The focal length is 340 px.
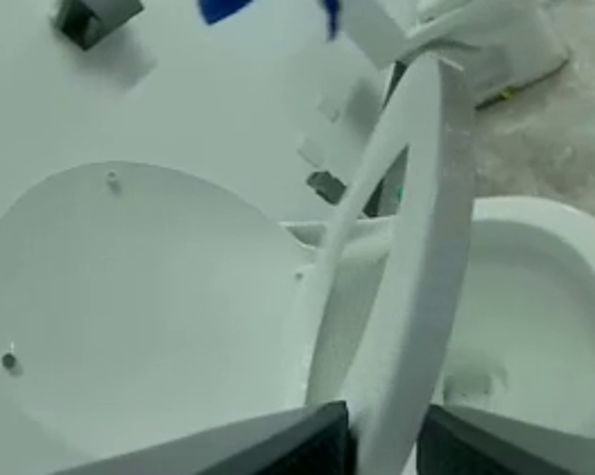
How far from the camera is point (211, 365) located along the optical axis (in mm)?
427

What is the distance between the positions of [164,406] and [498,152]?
108.6 cm

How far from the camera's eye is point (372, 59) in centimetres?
110.6

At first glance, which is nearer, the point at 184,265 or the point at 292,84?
the point at 184,265

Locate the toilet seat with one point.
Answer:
(415,252)

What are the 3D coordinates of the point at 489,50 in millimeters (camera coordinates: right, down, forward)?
(666, -693, 1014)

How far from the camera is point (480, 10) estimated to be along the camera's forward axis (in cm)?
84.5

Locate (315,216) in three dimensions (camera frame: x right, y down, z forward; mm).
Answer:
(55, -67, 1068)

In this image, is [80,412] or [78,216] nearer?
[80,412]

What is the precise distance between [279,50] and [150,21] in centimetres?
47.3

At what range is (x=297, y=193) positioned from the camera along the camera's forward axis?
1.05 metres

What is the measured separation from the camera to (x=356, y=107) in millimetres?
1391

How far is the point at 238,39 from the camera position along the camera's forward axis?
42.28 inches

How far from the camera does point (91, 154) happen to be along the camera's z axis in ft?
2.33

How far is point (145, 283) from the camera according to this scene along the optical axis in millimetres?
436

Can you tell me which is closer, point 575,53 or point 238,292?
point 238,292

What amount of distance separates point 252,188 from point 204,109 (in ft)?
0.83

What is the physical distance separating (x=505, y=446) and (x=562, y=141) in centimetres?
105.3
